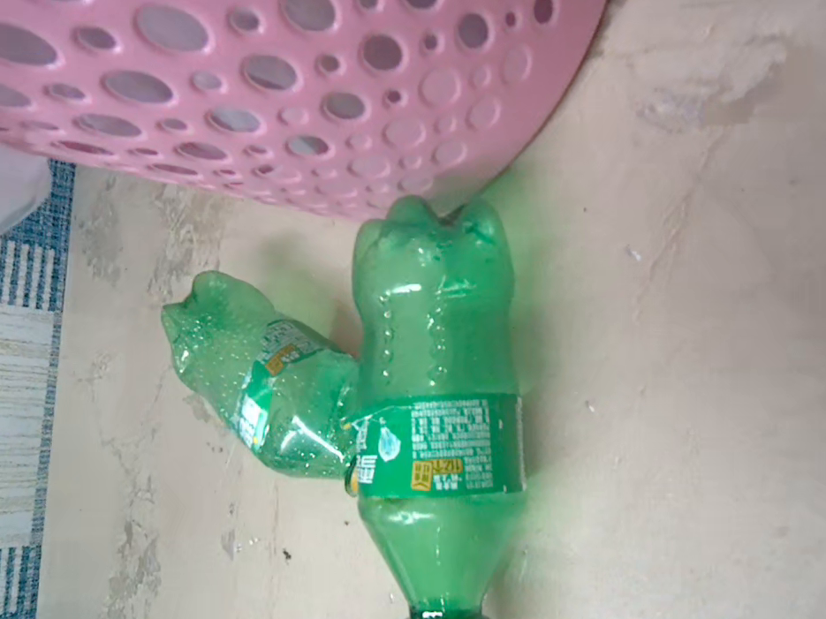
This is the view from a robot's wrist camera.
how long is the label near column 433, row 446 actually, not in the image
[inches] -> Around 2.3 inches, longest side.
